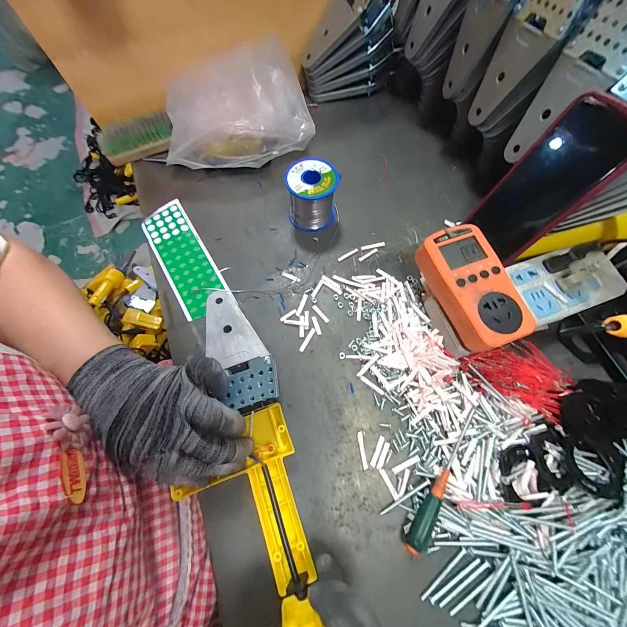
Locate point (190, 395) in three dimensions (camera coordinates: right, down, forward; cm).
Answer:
(-10.0, 6.7, 22.0)

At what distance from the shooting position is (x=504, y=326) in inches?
10.12

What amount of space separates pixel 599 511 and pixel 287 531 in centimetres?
28.3

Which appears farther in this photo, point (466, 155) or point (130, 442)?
point (466, 155)

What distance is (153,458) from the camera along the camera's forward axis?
8.11 inches

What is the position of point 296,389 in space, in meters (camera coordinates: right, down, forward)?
(-0.019, 0.085, 0.304)

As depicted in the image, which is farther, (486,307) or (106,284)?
(106,284)

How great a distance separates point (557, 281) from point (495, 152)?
198 mm

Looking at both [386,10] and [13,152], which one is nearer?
[386,10]

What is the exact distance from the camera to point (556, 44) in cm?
27.9

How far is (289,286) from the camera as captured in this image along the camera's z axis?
1.140ft

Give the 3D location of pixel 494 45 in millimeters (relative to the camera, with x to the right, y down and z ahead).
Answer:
(218, -323, 328)

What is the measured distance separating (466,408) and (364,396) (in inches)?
4.21

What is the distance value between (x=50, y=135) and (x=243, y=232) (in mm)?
2183

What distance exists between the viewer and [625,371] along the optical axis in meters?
0.300

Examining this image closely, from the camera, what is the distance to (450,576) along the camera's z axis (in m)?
0.244

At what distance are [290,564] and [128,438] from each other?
0.171 metres

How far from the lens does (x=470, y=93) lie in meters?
0.372

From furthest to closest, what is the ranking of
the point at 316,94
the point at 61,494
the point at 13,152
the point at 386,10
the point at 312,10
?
the point at 13,152 > the point at 312,10 > the point at 316,94 > the point at 386,10 > the point at 61,494

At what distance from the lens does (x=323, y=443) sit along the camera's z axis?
0.285 metres

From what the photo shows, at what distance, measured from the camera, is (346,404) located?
29.9 centimetres

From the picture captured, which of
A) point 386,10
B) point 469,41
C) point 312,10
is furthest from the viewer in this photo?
point 312,10

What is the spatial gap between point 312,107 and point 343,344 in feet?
1.386
